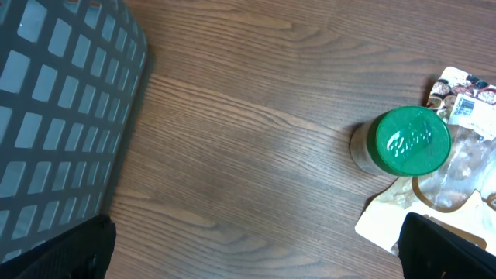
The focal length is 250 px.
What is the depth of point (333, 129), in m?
0.318
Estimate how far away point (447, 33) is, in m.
0.318
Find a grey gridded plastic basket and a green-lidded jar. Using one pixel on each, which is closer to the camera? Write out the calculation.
Grey gridded plastic basket: at (73, 43), depth ≈ 19.6 cm
Green-lidded jar: at (400, 144), depth ≈ 22.7 cm
Depths: 19.6 < 22.7
Closer to the camera: grey gridded plastic basket
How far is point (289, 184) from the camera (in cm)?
31.6
